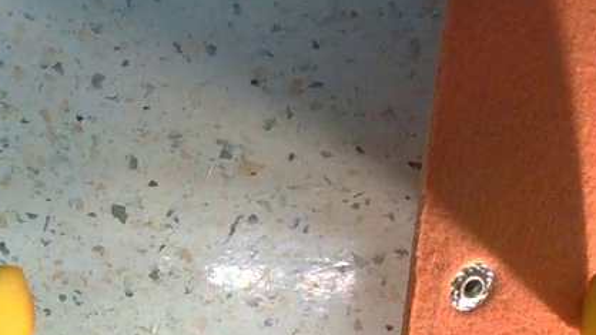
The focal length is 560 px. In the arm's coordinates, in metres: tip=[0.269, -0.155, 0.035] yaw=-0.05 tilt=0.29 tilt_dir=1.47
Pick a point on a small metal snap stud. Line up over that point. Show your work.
Small metal snap stud: at (472, 284)
Where the gripper would land: (302, 236)
Error right in the picture ≈ 0.031 m
Error up in the picture ≈ -0.002 m
Picture right, in the arm's axes = (cos(yaw), sin(yaw)) = (cos(-0.05), sin(-0.05)) = (0.999, -0.050)
Picture up, in the arm's axes = (-sin(yaw), cos(yaw)) = (0.050, 0.999)
Move = error right × picture right + error up × picture up = 0.031 × (0.999, -0.050) + (-0.002) × (0.050, 0.999) = (0.031, -0.004) m
Goal = tip + move = (0.269, -0.155) + (0.031, -0.004) = (0.300, -0.159) m
Distance to move = √(0.031² + (-0.004)²) = 0.031 m
Already lined up (within 0.02 m)? 0.031 ≥ 0.02, so no
